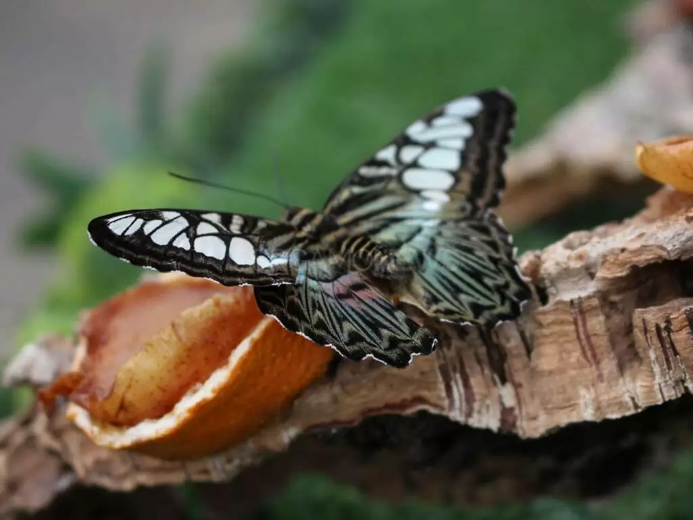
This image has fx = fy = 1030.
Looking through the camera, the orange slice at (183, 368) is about 21.6cm away.
